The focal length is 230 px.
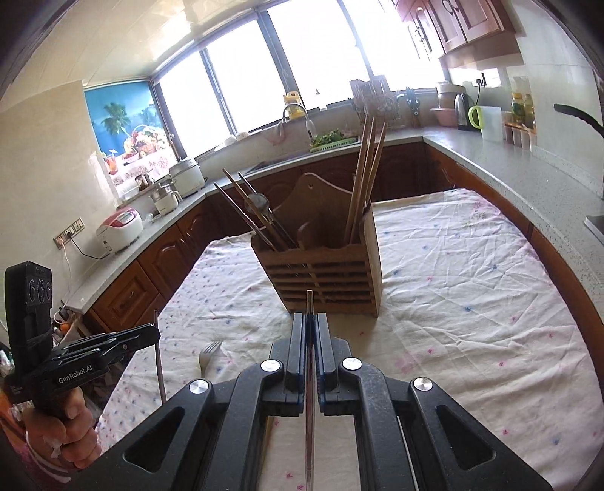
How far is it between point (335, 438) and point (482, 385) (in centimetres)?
16.4

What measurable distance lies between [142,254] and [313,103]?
1664 millimetres

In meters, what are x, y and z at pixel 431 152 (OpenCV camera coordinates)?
(0.606, -0.519, 0.925)

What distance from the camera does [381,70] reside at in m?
1.32

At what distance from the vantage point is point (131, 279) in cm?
90.6

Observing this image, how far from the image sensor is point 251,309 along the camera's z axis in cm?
39.4

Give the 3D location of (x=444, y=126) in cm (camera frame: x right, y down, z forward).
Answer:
(89.6, -86.4, 114.1)

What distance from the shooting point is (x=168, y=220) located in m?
1.21

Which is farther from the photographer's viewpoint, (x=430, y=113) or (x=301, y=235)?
(x=430, y=113)

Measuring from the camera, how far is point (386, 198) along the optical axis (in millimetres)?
1258

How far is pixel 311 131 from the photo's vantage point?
1482 millimetres

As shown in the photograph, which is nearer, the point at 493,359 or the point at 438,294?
the point at 493,359

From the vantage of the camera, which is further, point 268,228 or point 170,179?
point 170,179

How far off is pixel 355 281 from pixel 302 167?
1.13 metres

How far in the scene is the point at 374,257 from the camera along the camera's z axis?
10.97 inches

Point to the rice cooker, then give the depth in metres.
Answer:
(120, 230), 1.002 metres

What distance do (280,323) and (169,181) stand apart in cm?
196.0

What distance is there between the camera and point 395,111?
1.23m
